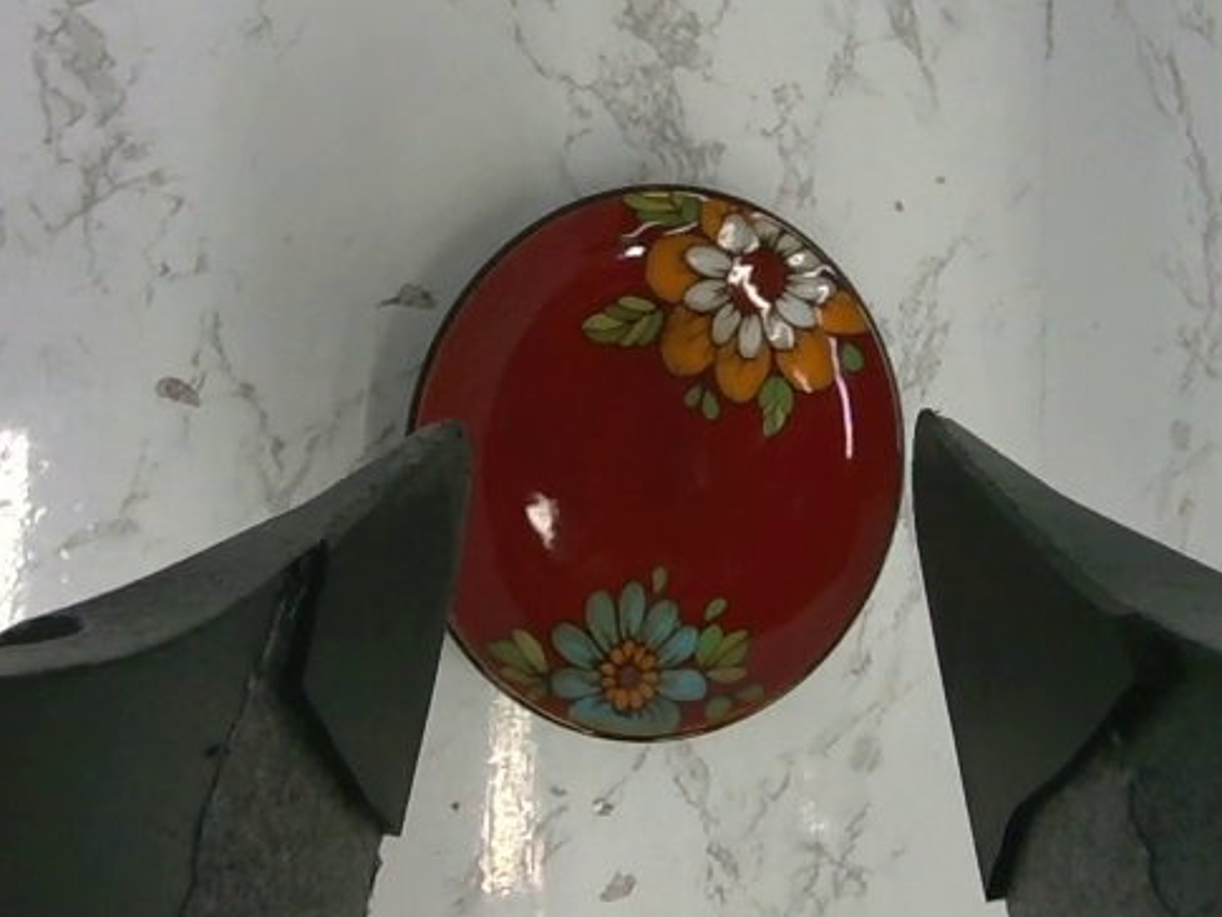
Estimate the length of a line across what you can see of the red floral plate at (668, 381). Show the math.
Real span: about 15.6 cm
Edge pixels: (615, 195), (714, 725)
Apparent span = sqrt((714 - 615)^2 + (725 - 195)^2) = 539 px
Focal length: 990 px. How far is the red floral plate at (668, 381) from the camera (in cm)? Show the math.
Depth = focal length * real span / apparent span = 990 * 15.6 / 539 = 28.7 cm
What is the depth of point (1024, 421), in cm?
37.3
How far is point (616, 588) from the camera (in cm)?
28.6
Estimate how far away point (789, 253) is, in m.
0.310
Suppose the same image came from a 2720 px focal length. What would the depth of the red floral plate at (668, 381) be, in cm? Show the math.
Depth = focal length * real span / apparent span = 2720 * 15.6 / 539 = 78.7 cm
